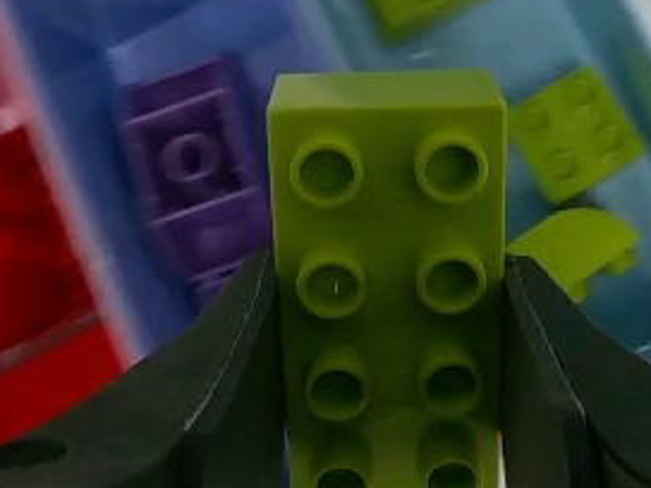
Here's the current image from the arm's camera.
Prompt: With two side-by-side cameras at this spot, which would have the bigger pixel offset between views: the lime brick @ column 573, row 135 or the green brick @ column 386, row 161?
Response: the green brick

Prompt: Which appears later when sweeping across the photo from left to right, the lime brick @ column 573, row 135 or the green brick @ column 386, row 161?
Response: the lime brick

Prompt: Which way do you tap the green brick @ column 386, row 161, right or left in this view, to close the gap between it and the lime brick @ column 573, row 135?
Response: right

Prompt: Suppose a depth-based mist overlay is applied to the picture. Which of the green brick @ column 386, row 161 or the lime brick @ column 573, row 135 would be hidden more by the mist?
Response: the lime brick

